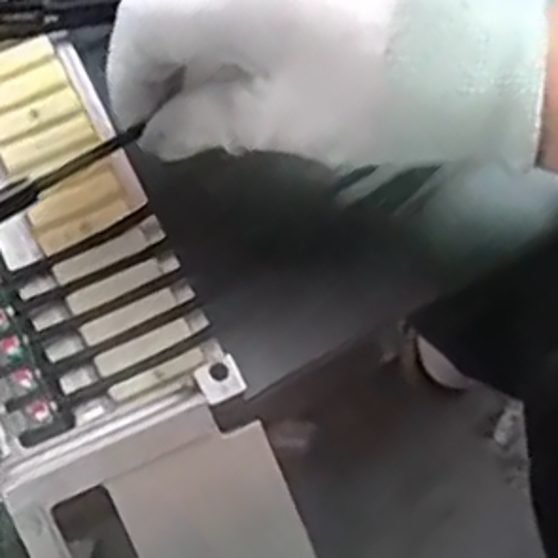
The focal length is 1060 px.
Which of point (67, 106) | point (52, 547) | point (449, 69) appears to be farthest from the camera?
point (67, 106)

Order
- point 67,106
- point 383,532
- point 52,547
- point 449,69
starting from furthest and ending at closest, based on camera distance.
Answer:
point 383,532 → point 67,106 → point 52,547 → point 449,69

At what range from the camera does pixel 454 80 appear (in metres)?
0.301

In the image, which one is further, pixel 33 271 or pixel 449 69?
pixel 33 271

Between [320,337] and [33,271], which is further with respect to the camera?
[320,337]

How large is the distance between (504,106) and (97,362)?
15.2 centimetres

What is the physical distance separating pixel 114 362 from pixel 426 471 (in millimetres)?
728

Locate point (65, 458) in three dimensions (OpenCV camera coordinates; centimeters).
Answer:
(-6.9, 5.8, 33.6)

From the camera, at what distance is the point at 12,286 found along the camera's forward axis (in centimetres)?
36.5

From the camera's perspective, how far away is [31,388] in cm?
34.8

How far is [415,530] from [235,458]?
75.4cm

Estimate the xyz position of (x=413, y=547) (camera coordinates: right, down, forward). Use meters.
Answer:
(0.135, 0.271, 1.066)

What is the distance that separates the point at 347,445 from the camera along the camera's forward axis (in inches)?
39.75

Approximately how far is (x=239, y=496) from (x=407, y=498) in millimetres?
723

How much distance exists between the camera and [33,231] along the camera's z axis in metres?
0.370

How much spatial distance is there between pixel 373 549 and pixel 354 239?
28.29 inches

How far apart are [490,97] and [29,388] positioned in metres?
0.170

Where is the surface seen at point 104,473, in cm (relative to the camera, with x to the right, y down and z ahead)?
(-5.7, 6.4, 33.8)

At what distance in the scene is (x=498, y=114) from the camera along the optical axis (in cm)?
30.4

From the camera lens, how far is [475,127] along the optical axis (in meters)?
0.306

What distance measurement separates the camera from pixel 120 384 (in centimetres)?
35.5

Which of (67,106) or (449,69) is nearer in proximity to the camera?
(449,69)

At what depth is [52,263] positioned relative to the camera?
0.367 metres
